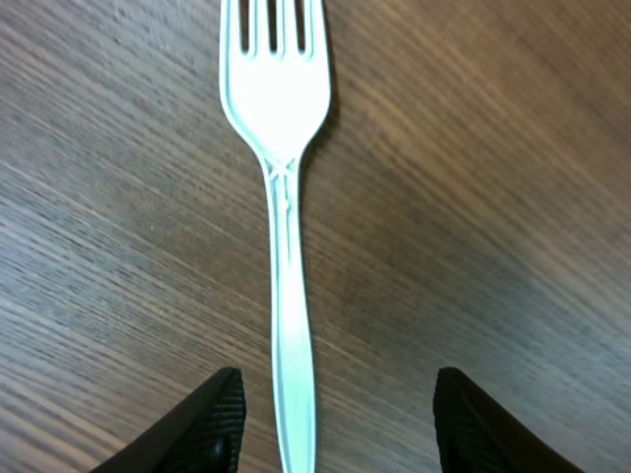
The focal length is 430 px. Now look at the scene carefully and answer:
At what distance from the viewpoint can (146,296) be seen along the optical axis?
132mm

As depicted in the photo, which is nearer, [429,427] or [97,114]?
[97,114]

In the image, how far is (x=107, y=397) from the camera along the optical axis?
0.453 feet

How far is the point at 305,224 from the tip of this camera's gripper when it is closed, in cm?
5.1

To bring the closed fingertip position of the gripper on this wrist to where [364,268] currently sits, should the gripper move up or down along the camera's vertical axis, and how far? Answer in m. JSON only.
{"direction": "up", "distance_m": 0.024}

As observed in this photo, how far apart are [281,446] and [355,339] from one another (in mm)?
44

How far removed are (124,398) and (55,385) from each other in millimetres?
21

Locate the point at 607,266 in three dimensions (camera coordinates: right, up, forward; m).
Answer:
(0.097, -0.010, 0.135)

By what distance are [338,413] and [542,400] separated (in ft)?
0.237

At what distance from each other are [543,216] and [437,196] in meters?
0.036

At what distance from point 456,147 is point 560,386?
0.304 feet

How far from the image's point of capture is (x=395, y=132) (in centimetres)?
12.4

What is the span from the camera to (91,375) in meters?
0.136

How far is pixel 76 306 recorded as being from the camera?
132 millimetres

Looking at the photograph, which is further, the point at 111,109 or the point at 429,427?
the point at 429,427

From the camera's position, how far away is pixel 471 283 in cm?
13.4

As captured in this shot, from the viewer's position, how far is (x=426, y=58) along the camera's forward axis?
0.120 m

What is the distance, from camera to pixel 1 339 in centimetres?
13.3

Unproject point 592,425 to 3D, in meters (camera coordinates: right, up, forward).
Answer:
(0.101, -0.069, 0.147)

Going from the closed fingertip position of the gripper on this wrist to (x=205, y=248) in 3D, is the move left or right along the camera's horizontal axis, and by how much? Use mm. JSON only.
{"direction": "left", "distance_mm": 38}

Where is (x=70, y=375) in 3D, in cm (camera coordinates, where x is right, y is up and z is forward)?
(-7.5, -4.3, 13.6)

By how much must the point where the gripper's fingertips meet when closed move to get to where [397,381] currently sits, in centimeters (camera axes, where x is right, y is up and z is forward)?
(2.2, -1.4, 4.6)

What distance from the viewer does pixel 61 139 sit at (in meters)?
0.121

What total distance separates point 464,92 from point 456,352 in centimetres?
8.3
